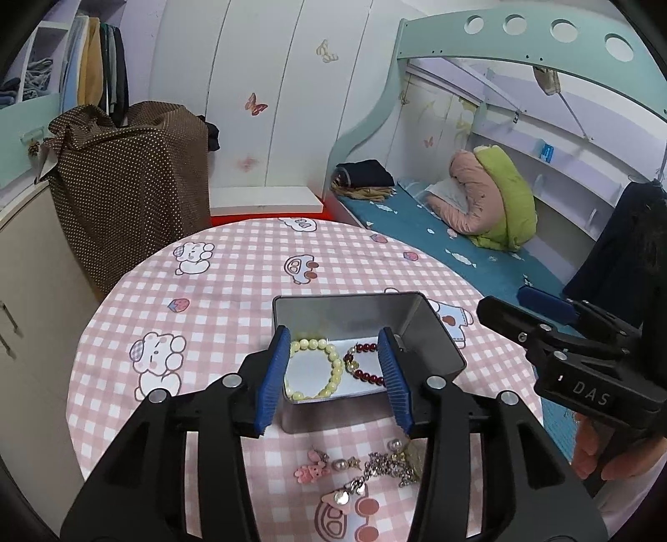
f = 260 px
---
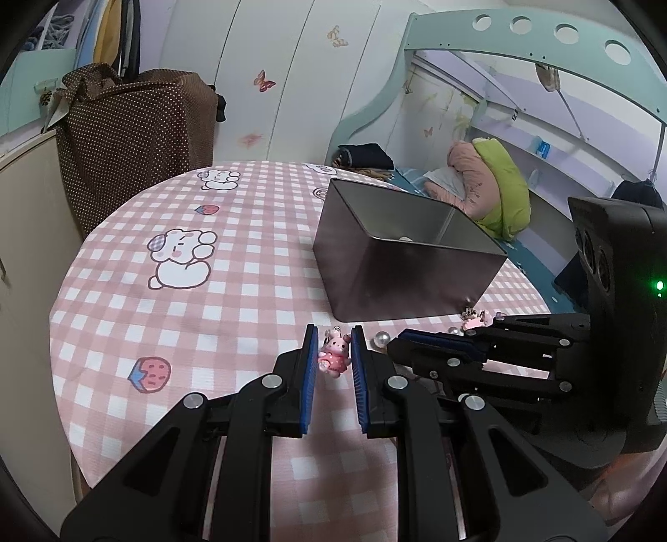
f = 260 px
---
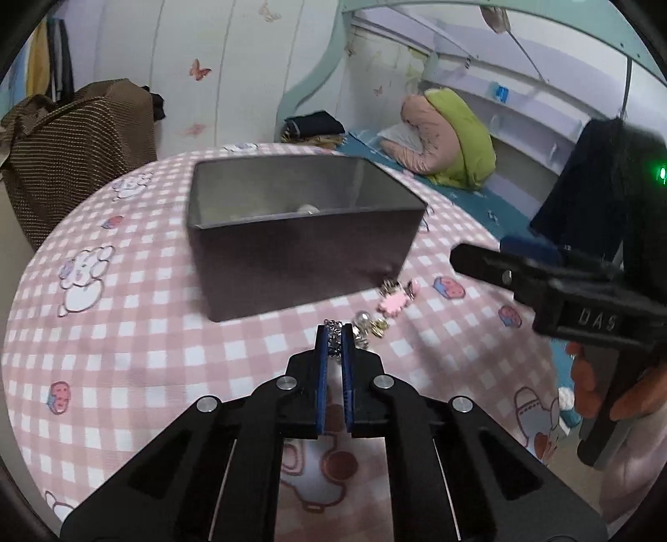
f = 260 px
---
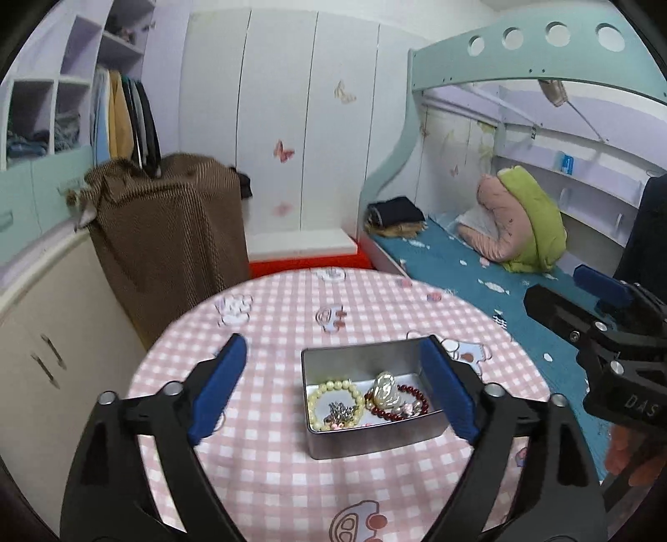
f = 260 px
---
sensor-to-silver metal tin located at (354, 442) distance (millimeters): 178
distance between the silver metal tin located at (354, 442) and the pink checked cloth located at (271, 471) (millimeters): 86
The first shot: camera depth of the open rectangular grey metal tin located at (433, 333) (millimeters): 219
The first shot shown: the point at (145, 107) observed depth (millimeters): 756
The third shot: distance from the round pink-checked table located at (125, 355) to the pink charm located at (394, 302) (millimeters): 178
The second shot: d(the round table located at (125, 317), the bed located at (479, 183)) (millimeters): 1547
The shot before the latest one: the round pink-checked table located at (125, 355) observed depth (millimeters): 107
